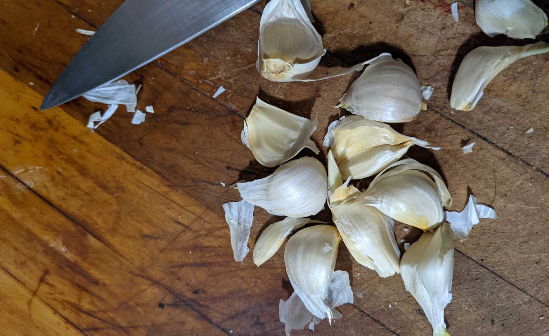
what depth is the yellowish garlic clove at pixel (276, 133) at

136 mm

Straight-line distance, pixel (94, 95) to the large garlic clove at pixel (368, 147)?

87 mm

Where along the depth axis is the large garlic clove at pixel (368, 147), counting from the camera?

135 mm

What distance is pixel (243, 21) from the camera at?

141 mm

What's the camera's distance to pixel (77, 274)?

147 mm

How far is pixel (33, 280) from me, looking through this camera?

146 mm

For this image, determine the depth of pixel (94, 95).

143 mm

